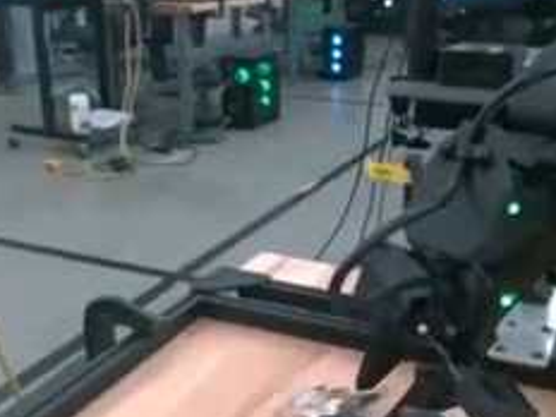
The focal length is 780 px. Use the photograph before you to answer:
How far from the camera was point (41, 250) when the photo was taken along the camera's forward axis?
3.367 metres

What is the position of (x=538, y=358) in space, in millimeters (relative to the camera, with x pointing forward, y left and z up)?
(641, -220, -127)

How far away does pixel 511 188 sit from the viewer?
430 millimetres

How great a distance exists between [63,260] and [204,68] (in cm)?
240.9

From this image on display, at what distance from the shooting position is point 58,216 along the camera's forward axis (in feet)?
12.379

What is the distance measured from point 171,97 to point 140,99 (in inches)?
8.73

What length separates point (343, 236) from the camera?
11.544ft

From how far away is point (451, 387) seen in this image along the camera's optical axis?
19.14 inches

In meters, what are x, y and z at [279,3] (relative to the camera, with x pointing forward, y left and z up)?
(5.672, -0.014, 1.430)

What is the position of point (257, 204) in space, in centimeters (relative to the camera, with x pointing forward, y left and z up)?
(396.6, 10.0, 1.0)

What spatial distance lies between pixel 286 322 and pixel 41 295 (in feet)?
7.818

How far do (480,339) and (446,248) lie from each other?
80 millimetres

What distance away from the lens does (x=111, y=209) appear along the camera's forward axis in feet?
12.771

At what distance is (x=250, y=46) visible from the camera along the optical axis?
5729 mm

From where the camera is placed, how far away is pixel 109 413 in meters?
0.601

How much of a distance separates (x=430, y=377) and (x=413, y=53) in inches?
30.26

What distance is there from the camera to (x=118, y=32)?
4.958 metres

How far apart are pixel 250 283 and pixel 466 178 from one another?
0.386 metres
